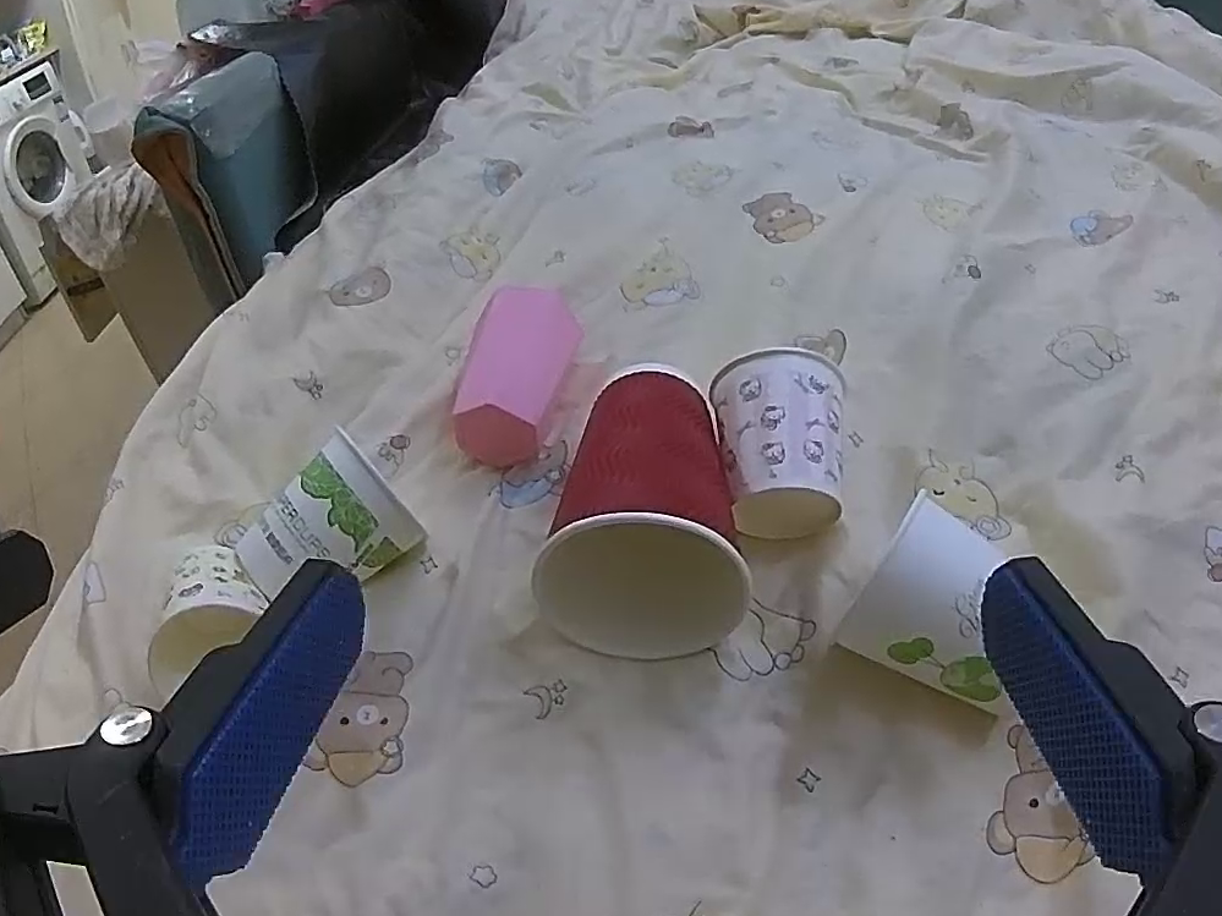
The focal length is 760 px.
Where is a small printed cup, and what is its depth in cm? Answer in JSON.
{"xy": [779, 402], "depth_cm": 33.9}
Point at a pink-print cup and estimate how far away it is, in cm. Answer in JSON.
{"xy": [521, 341], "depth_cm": 41.9}
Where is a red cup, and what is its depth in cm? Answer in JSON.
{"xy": [637, 574], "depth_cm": 28.2}
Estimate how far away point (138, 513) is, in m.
0.34
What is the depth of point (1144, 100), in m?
0.63
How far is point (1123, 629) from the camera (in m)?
0.26
